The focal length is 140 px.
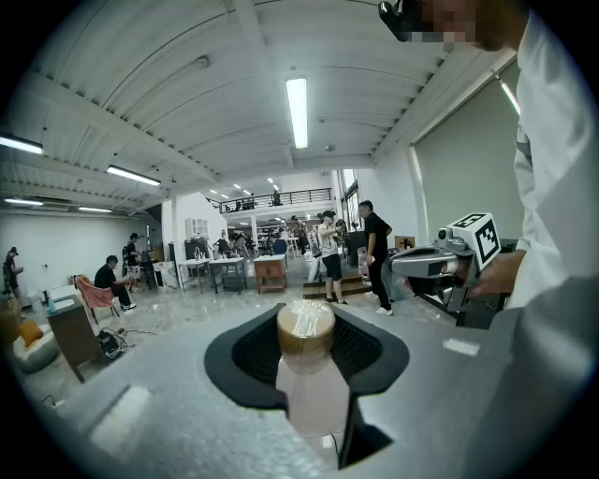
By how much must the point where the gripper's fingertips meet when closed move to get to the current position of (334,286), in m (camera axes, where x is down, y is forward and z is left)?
(0.761, 2.099, -0.528)

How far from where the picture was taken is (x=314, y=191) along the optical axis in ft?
15.07

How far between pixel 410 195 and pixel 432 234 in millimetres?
713

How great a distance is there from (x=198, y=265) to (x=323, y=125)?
12.331 feet

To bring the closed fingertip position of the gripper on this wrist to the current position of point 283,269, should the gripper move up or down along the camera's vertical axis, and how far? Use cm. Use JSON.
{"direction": "down", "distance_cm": 62.9}

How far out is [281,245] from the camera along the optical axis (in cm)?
377.1

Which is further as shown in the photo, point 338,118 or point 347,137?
point 347,137

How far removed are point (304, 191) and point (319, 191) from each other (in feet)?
1.66

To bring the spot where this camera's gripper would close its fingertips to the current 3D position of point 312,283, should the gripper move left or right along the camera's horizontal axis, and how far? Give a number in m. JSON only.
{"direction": "right", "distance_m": 0.195}

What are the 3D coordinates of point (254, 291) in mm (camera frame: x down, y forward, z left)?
(1197, 2906, 1051)

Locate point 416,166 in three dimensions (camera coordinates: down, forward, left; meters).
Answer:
(-1.154, 1.793, -1.885)

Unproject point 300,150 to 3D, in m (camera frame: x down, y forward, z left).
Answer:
(-1.662, 2.439, 0.019)

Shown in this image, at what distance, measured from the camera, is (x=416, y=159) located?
5.858 feet

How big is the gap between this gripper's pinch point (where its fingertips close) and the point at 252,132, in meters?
2.45

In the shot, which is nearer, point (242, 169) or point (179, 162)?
point (179, 162)

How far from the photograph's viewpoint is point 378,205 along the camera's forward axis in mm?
2965

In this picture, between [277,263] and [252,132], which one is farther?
[277,263]

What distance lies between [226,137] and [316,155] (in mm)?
1765

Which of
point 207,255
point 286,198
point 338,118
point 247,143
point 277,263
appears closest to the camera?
point 338,118

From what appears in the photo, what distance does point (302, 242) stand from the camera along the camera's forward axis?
4648 millimetres

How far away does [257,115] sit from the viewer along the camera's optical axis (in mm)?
1452

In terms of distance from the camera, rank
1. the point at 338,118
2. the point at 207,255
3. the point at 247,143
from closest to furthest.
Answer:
the point at 338,118 < the point at 247,143 < the point at 207,255

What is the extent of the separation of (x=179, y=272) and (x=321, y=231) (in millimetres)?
3588

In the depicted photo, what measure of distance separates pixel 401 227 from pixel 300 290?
2.32 m

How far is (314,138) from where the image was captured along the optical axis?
6.928 feet

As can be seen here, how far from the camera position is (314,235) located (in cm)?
233.3

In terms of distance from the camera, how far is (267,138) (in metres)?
1.99
